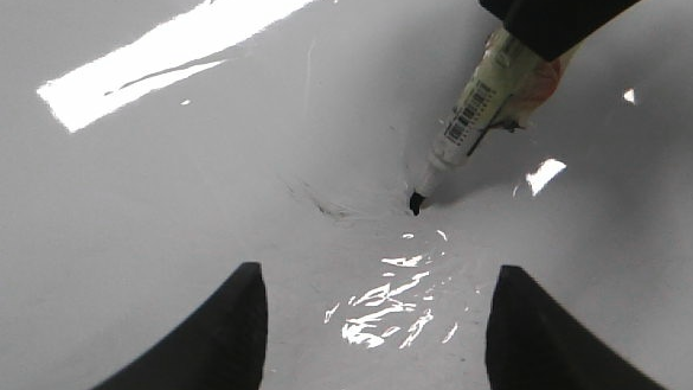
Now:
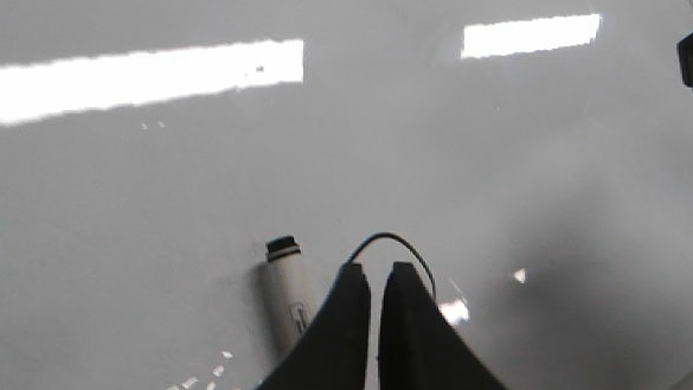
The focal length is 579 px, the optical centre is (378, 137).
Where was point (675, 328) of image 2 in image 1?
out of view
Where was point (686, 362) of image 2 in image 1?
out of view
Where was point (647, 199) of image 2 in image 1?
out of view
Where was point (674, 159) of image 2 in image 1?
out of view
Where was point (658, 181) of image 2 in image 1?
out of view
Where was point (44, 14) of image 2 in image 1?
out of view
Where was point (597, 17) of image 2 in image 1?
out of view
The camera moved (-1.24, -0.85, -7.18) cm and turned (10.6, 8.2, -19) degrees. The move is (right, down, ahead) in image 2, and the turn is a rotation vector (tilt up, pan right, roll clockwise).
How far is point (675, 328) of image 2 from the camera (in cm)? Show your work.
In image 1: out of view, so can't triangulate
Depth ≈ 40.2 cm
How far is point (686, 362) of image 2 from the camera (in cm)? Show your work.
In image 1: out of view, so can't triangulate
Depth ≈ 39.5 cm
